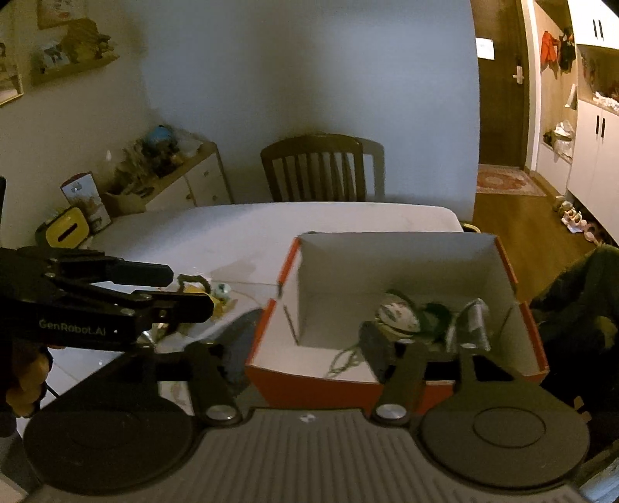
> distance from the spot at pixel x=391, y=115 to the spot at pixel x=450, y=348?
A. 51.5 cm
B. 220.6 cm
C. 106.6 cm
C.
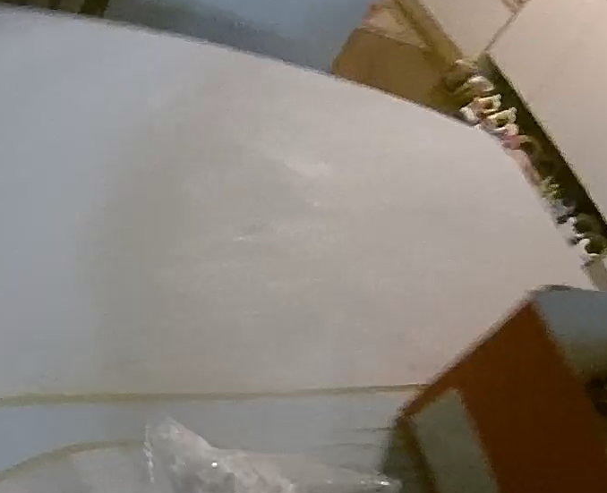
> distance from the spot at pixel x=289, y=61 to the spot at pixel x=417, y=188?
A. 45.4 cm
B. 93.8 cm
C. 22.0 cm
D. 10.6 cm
B.
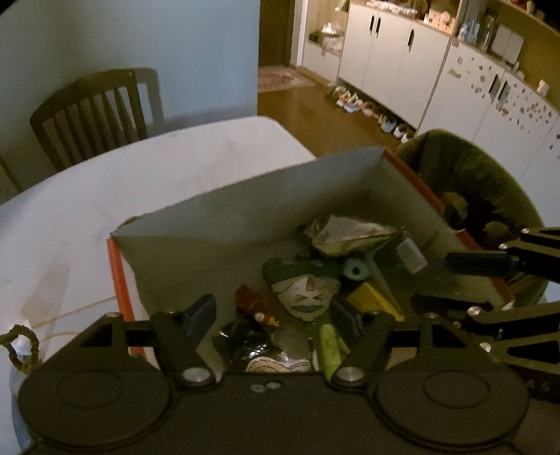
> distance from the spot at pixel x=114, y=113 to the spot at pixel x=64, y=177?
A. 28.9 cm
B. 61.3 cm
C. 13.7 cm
B.
